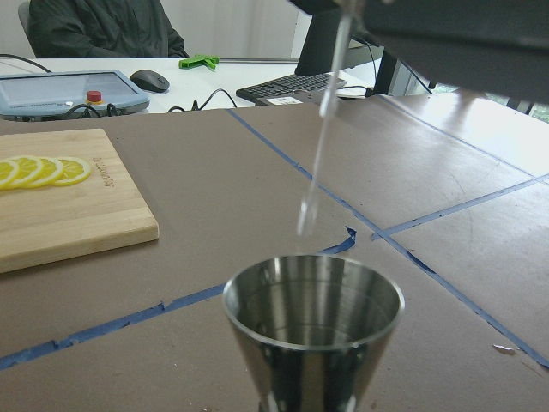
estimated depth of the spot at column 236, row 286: 19.5 cm.
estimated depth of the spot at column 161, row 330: 31.2 cm.
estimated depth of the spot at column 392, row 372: 31.3 cm.
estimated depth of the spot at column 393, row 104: 92.6 cm.
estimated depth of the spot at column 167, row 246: 39.4 cm.
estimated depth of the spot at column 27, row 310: 30.6 cm.
